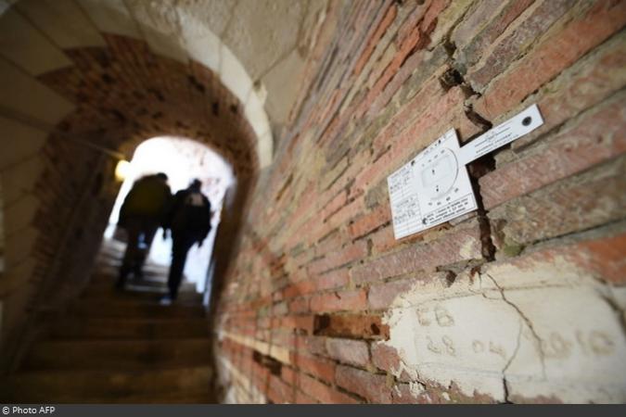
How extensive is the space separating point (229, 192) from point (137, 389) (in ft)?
8.87

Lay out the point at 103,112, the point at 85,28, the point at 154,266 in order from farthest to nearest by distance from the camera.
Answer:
the point at 154,266, the point at 103,112, the point at 85,28

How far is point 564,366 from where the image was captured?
41 centimetres

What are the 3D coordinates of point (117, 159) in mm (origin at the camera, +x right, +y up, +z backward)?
(-3027, 753, -4102)

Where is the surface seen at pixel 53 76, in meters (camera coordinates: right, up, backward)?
(-2.29, 1.16, -2.34)

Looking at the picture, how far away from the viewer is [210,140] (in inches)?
150

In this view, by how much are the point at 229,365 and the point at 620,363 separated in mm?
2964

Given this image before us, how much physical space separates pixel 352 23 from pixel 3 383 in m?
4.34

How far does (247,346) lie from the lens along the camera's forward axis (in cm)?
225

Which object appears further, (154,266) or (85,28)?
(154,266)

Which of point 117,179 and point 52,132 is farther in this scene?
point 117,179

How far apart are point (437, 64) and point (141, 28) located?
2.40 m

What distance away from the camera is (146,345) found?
332 cm

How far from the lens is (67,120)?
2799mm

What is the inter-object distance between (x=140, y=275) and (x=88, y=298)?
3.40ft

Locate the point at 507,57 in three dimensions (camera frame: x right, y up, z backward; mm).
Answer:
(419, 324, -570)

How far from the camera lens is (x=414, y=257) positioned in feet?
2.36

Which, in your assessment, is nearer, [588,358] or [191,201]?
[588,358]

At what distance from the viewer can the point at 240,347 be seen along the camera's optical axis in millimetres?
2406

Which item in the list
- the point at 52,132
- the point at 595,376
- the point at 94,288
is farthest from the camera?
the point at 94,288

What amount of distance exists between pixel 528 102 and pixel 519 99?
0.07 ft

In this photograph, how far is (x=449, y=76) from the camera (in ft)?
2.29

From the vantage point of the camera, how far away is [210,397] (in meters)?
3.12
